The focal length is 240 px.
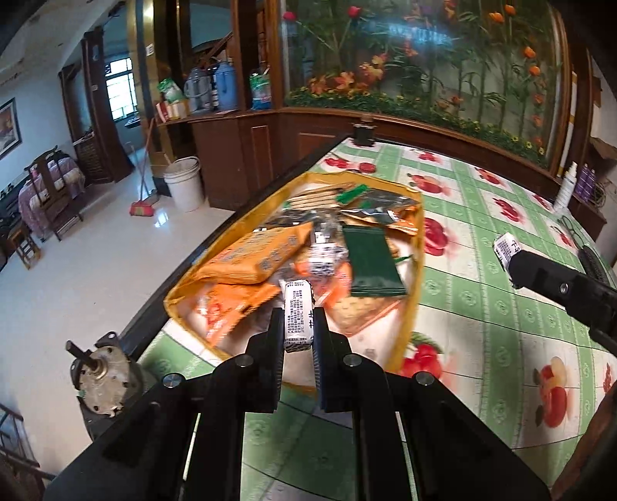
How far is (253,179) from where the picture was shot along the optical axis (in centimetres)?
153.4

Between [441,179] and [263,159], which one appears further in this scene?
[263,159]

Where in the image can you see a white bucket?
(184, 184)

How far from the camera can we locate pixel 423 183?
1.364 feet

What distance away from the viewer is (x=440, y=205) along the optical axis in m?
0.353

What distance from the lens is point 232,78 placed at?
1193 millimetres

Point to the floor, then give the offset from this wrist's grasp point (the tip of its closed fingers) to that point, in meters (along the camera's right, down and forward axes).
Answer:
(96, 270), offset (-1.521, 0.098, 1.195)

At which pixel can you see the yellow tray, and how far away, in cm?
(412,308), 15.7 cm

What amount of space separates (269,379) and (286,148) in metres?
1.530

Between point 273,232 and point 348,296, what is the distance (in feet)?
0.305

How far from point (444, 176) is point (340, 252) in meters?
0.417

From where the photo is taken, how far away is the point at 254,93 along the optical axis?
1248 mm

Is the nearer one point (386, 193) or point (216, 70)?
point (386, 193)

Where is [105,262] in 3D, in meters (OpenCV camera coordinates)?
(-1.464, 0.072, 1.387)

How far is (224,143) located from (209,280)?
1.437 meters

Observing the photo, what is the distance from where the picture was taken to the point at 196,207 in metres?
1.813

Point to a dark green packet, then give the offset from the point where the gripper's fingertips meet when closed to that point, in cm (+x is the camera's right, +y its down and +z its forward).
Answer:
(371,266), offset (7.0, -2.2, 8.3)

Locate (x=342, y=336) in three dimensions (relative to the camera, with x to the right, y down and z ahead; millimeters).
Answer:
(19, 35, 94)

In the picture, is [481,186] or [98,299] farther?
[98,299]

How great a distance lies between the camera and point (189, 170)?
1608 mm

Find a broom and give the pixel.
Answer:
(144, 208)

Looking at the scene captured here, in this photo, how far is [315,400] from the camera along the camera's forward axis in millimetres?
153
